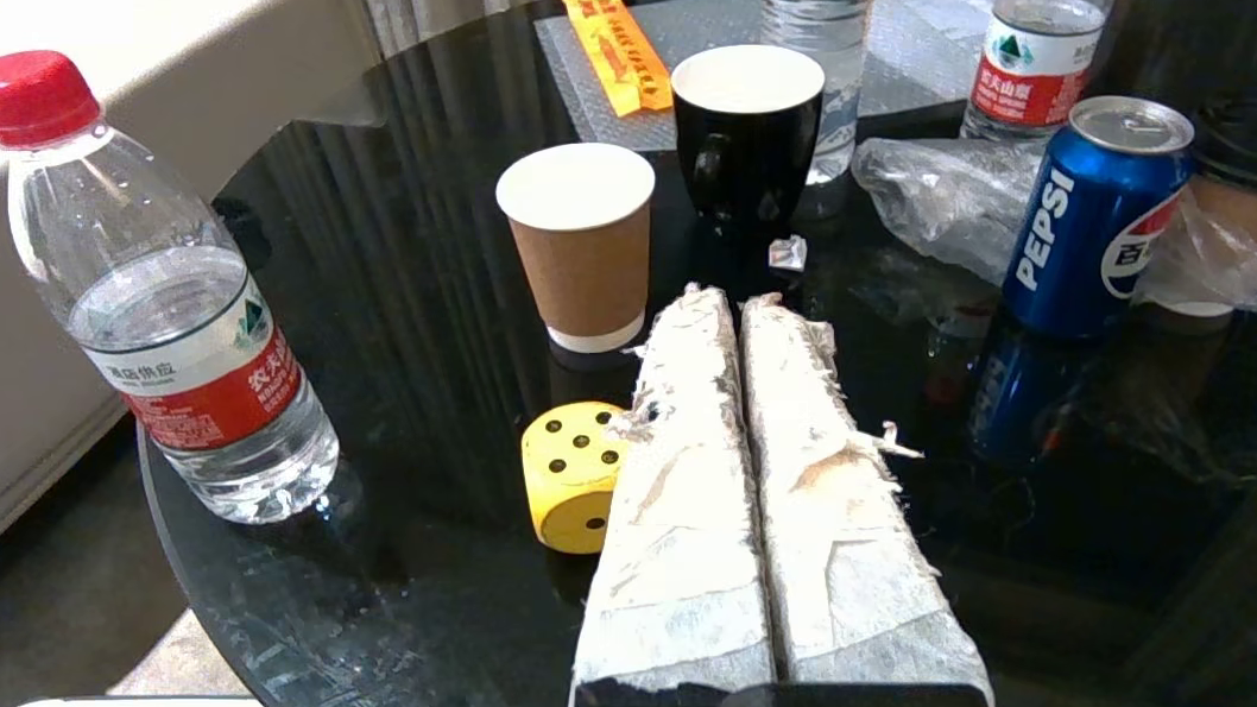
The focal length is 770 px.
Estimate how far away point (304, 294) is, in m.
0.484
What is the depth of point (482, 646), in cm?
31.4
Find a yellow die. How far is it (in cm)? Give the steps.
Pixel: (573, 455)
Endpoints: (574, 403), (574, 553)
Apparent span = 553 − 403 = 150 px
Real span ≈ 6.4 cm
Distance from the camera = focal length × real span ÷ apparent span = 770 × 6.4 ÷ 150 = 32.9 cm
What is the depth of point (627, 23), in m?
0.734
